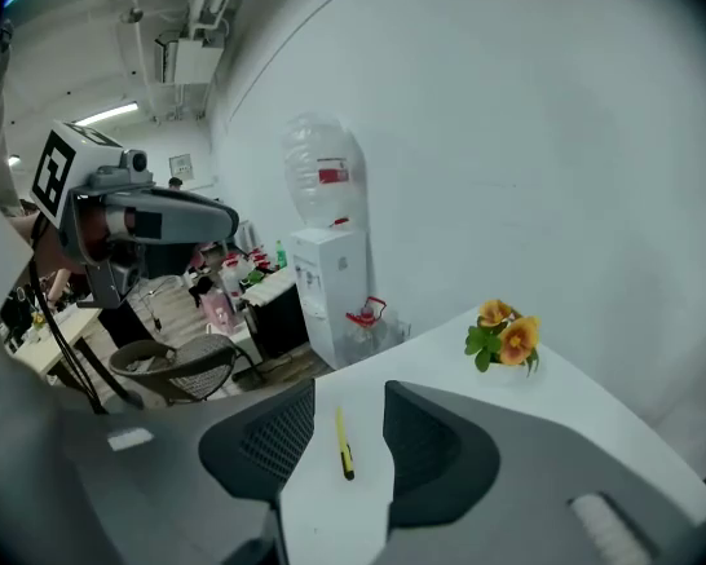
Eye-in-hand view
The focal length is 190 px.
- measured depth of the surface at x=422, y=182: 641 mm
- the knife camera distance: 202 mm
